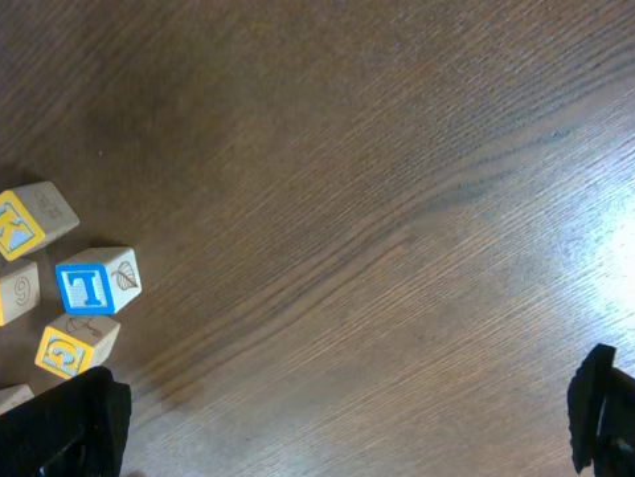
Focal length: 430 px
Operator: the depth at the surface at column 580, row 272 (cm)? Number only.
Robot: 23.9
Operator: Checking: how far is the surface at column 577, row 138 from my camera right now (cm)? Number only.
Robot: 21.8
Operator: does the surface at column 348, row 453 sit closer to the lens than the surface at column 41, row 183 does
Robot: No.
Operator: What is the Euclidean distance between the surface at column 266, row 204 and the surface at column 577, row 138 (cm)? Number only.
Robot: 16.9
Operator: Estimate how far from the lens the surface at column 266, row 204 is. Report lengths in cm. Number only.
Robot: 24.5
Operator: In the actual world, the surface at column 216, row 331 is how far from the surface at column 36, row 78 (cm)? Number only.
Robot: 17.7
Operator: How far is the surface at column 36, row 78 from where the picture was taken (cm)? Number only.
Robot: 23.8
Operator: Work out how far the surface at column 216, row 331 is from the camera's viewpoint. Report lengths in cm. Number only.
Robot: 27.3
